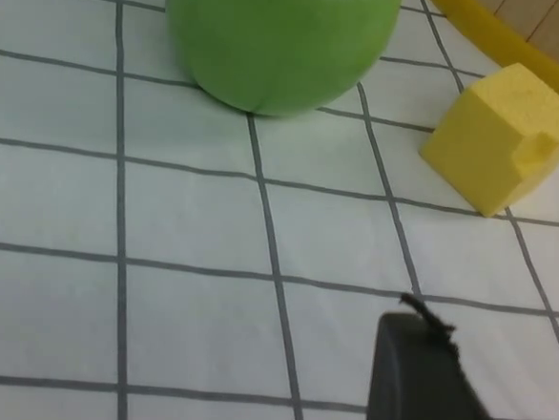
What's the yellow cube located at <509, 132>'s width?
It measures about 1.9 in.
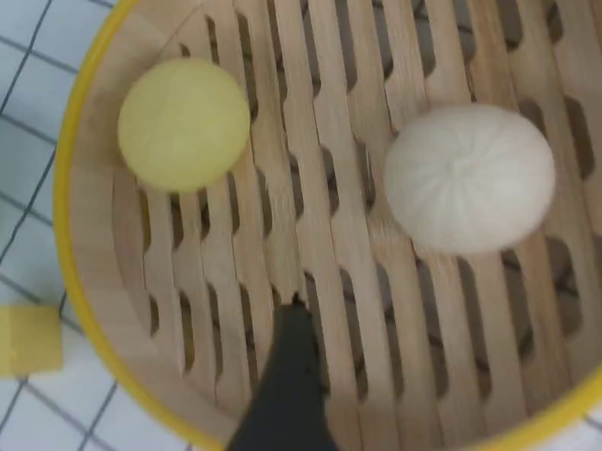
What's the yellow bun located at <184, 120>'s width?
It measures about 2.0 in.
